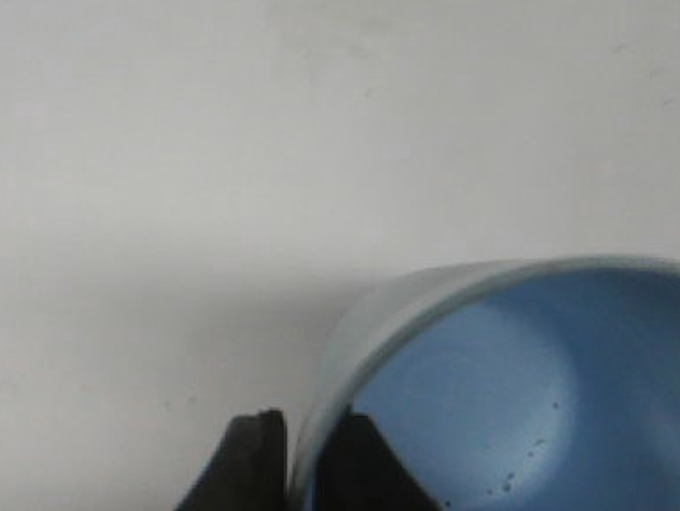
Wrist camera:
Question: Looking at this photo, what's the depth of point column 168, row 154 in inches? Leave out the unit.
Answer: 9.3

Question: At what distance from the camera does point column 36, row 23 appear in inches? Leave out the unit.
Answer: 9.2

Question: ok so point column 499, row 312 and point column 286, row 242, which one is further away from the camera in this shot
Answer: point column 286, row 242

